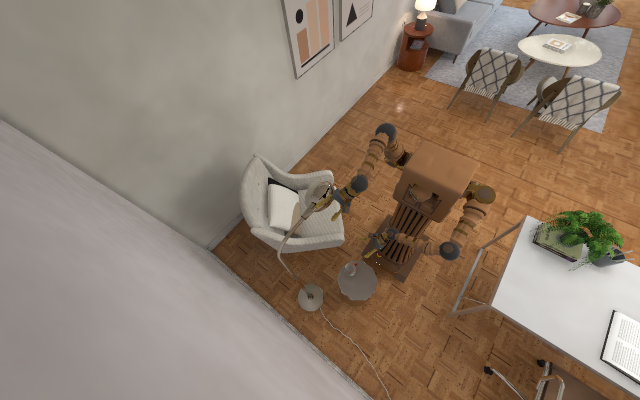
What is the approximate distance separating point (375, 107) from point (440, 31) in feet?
5.186

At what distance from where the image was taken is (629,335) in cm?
131.1

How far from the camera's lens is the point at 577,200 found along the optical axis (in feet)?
8.376

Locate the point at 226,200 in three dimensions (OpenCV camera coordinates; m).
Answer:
(-0.957, 0.005, 2.430)

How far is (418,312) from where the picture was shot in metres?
2.145

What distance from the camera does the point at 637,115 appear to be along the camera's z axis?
120.60 inches

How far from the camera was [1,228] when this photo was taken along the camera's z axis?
0.408 m

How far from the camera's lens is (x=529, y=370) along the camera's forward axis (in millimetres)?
1878

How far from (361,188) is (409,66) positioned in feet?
12.441

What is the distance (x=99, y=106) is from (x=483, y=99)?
427.2 centimetres

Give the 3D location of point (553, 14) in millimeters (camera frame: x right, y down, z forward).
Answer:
(3544, -2815, 3602)

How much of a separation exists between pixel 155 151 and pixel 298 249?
128.2cm

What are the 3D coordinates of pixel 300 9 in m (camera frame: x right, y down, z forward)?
(-0.160, -1.567, 1.952)

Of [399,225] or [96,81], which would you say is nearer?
[96,81]

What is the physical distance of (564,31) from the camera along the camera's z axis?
410.4 centimetres

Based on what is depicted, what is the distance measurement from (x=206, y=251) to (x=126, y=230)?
164.8 cm

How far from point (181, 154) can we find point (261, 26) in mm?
1135

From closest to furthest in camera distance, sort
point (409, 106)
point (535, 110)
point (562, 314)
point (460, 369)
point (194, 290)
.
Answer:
1. point (194, 290)
2. point (562, 314)
3. point (460, 369)
4. point (535, 110)
5. point (409, 106)

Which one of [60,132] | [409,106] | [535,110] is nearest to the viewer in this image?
[60,132]

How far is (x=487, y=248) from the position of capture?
2378mm

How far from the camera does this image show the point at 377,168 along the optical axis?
9.789ft

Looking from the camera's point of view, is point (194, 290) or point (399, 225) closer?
point (194, 290)

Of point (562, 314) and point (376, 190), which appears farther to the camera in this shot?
point (376, 190)
